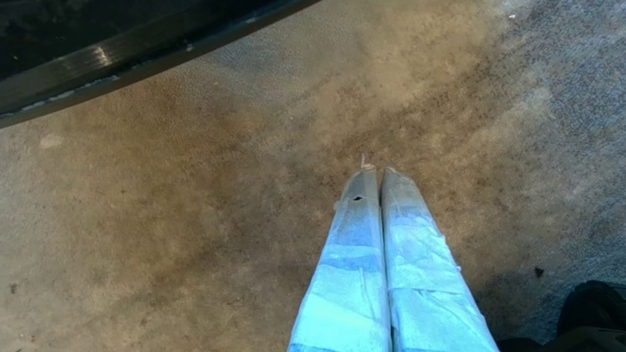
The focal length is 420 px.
What's the camera's distance to pixel (x=87, y=168)? (in cm) Just the number.

53.2

how far away is pixel (x=540, y=292) from the camera in this shot
(in cm) Just the number.

51.6

What depth would a depth sensor at the camera report for pixel (x=510, y=146)? (in cm) Just the number.

49.4

Tell me the distance between the camera and pixel (x=437, y=23). (in cm) Just the number.

48.2

How far is pixel (x=294, y=193) from me, looking through this camera? (in cm) Just the number.

51.8

